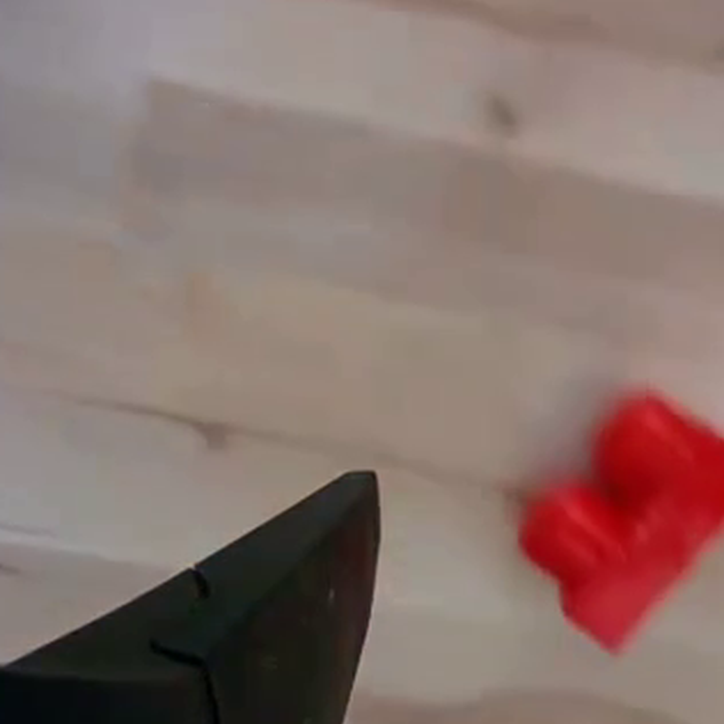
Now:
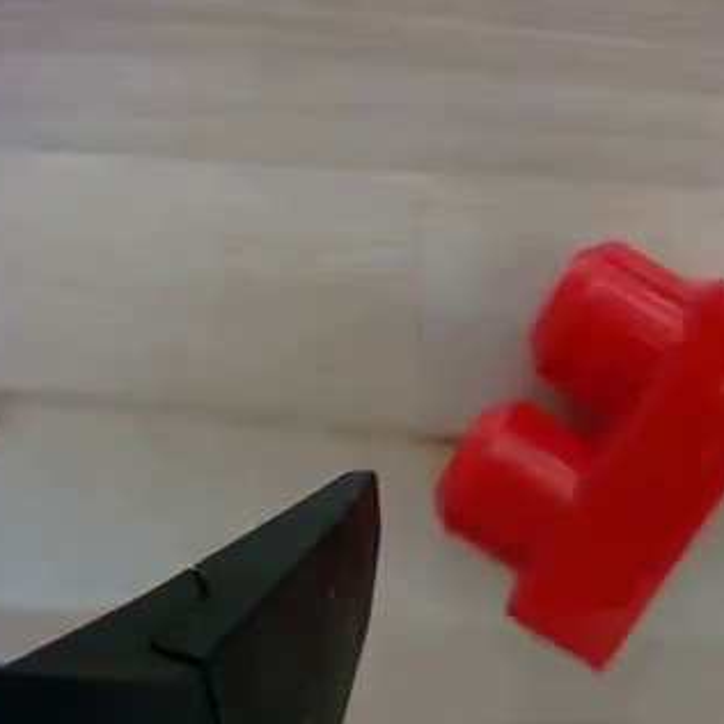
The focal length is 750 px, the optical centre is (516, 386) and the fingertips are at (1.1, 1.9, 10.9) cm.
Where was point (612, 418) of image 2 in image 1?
[641, 502]
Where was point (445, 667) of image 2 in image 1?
[507, 646]
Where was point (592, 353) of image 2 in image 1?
[635, 461]
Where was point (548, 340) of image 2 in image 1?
[605, 447]
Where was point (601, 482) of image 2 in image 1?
[631, 539]
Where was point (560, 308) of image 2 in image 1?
[615, 429]
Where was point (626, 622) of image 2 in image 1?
[637, 626]
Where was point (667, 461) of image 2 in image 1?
[675, 531]
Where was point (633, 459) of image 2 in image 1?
[654, 528]
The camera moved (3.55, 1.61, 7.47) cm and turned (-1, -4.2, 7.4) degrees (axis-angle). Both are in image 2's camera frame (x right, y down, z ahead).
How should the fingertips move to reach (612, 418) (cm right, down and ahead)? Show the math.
Match in image 1: (641, 502)
Lens distortion: small
Without the rotation = (641, 502) rotated by (1, 4.2, -7.4) degrees = (711, 470)
Disparity in x = 711 − 612 = 99 px
Pixels from centre = 711 − 516 = 195 px
Depth = (focal length × move right − pixels from centre × move ahead) ÷ disparity = (750 × 3.55 − 195 × 7.47) ÷ 99 = (2662.5 − 1456.65) ÷ 99 = 1205.85 ÷ 99 = 12.2 cm
Right of the camera = (x − centre x) × depth ÷ focal length = (612 − 516) × 12.2 ÷ 750 = 1.6 cm
Down from the camera = (y − centre y) × depth ÷ focal length = (418 − 386) × 12.2 ÷ 750 = 0.5 cm
Offset = (right, down, depth) − fingertips = (1.6, 0.5, 12.2) − (1.1, 1.9, 10.9) = (0.5, -1.4, 1.3) cm
Is that point where the fingertips would close? no
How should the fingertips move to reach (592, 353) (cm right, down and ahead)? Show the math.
Match in image 1: (635, 461)
Lens distortion: small
Without the rotation = (635, 461) rotated by (1, 4.2, -7.4) degrees = (700, 429)
Disparity in x = 700 − 592 = 108 px
Pixels from centre = 700 − 516 = 184 px
Depth = (focal length × move right − pixels from centre × move ahead) ÷ disparity = (750 × 3.55 − 184 × 7.47) ÷ 108 = (2662.5 − 1374.48) ÷ 108 = 1288.02 ÷ 108 = 11.9 cm
Right of the camera = (x − centre x) × depth ÷ focal length = (592 − 516) × 11.9 ÷ 750 = 1.2 cm
Down from the camera = (y − centre y) × depth ÷ focal length = (353 − 386) × 11.9 ÷ 750 = -0.5 cm
Offset = (right, down, depth) − fingertips = (1.2, -0.5, 11.9) − (1.1, 1.9, 10.9) = (0.1, -2.4, 1.0) cm
Is that point where the fingertips would close? no
